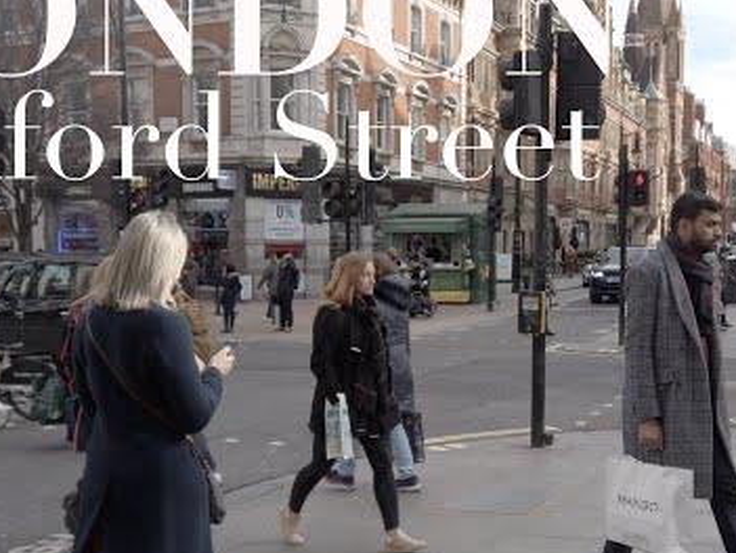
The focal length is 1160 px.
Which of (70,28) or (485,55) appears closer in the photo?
(70,28)

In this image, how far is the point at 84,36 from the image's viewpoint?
94.3 ft

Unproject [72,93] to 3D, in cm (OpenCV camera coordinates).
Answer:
(-673, -419, 2747)

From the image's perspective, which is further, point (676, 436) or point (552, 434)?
point (552, 434)

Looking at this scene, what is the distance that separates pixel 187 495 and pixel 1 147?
14.0 m

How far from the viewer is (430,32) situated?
46.6 meters

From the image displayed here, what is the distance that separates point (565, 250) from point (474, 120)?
841cm

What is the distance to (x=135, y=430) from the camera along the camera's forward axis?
3.35 meters

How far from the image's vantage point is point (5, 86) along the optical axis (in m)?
26.2

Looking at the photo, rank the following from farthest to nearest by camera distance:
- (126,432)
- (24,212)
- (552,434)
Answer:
(24,212), (552,434), (126,432)

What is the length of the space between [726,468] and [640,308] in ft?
2.47

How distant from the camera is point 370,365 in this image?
6225mm

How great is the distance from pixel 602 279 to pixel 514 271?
17.3 ft

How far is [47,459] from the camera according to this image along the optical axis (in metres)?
9.70

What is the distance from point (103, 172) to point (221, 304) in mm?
7067

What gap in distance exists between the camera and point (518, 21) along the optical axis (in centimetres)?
6158

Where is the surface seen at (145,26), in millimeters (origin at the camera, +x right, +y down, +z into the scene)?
(-7056, -8001, 38202)

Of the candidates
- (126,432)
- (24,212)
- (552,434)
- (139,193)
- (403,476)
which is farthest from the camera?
(24,212)

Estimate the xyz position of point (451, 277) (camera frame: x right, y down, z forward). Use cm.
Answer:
(248, 3, 3413)

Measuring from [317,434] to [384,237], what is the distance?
107ft

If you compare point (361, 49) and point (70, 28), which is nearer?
point (70, 28)

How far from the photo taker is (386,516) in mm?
5975

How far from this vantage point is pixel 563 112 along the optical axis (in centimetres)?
999
